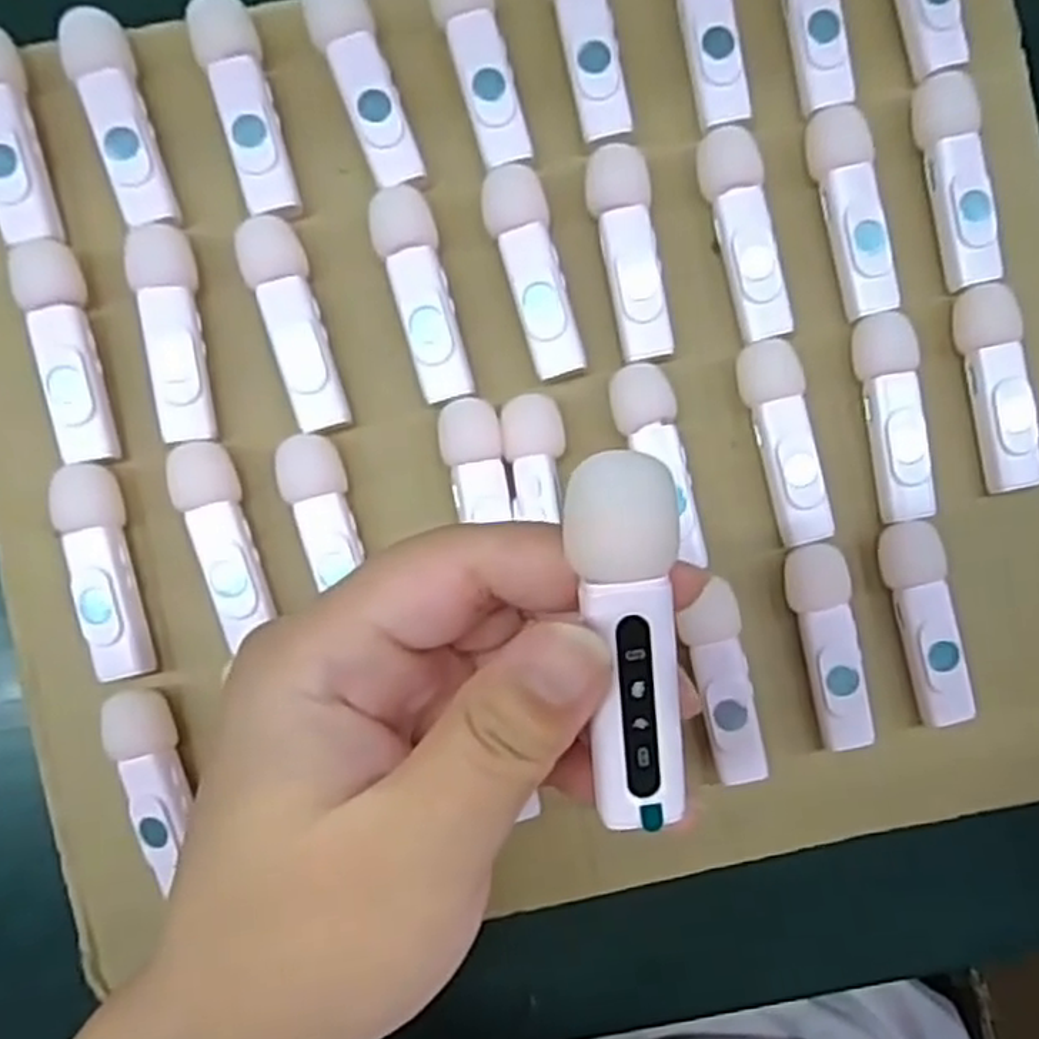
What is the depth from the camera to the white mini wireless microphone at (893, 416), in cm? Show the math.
Opposite edges: (879, 313), (905, 522)
Actual span across the line of sight ~ 6.6 cm
Span in the image = sqrt((905 - 879)**2 + (522 - 313)**2) = 211 px
Focal length ~ 940 px
Distance from the camera = focal length * actual span / span in the image = 940 * 6.6 / 211 = 29.4 cm
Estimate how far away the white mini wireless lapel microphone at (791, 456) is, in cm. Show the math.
Opposite edges: (759, 341), (811, 544)
Actual span across the line of sight ~ 6.6 cm
Span in the image = sqrt((811 - 759)**2 + (544 - 341)**2) = 210 px
Distance from the camera = focal length * actual span / span in the image = 940 * 6.6 / 210 = 29.5 cm
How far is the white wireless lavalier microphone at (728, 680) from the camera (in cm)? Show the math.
Opposite edges: (708, 580), (746, 784)
Actual span across the line of sight ~ 6.5 cm
Span in the image = sqrt((746 - 708)**2 + (784 - 580)**2) = 208 px
Distance from the camera = focal length * actual span / span in the image = 940 * 6.5 / 208 = 29.4 cm
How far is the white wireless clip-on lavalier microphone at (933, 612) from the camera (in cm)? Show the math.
Opposite edges: (904, 521), (950, 727)
Actual span across the line of sight ~ 6.6 cm
Span in the image = sqrt((950 - 904)**2 + (727 - 521)**2) = 211 px
Distance from the camera = focal length * actual span / span in the image = 940 * 6.6 / 211 = 29.4 cm
